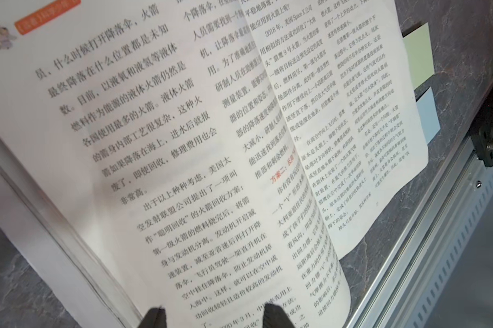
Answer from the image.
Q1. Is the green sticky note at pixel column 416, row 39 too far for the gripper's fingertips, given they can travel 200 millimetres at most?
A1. yes

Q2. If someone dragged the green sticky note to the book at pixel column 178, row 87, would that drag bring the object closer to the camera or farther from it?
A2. closer

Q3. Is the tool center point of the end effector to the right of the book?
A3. yes

